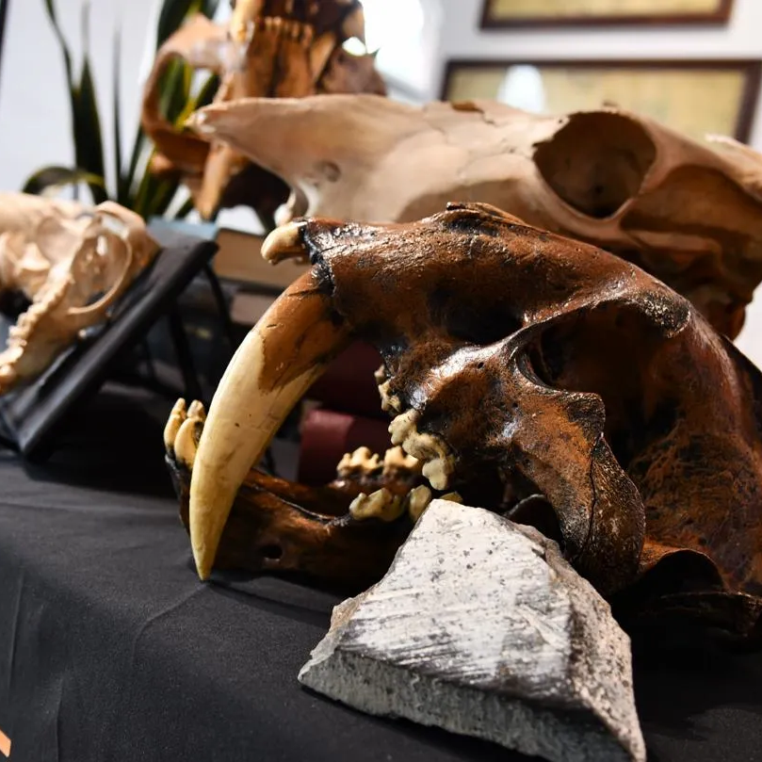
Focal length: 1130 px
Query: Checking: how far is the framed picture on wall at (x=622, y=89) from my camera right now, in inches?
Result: about 82.1 inches
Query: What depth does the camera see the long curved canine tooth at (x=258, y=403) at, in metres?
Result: about 0.534 metres
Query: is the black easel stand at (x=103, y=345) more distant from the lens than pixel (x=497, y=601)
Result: yes
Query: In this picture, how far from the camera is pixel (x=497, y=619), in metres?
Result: about 0.426 metres
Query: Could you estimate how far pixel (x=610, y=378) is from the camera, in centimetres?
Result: about 55.4 centimetres
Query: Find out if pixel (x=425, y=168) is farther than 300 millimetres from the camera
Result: yes
